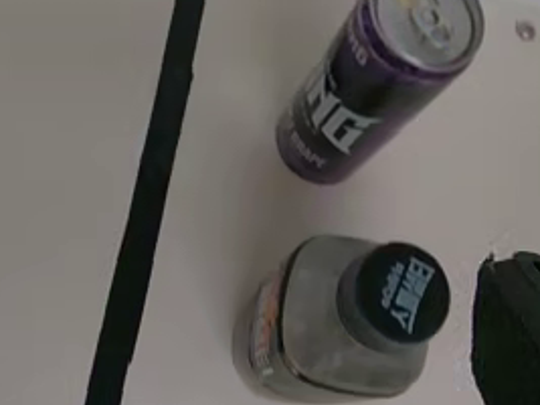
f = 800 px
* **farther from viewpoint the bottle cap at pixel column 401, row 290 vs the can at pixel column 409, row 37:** The can.
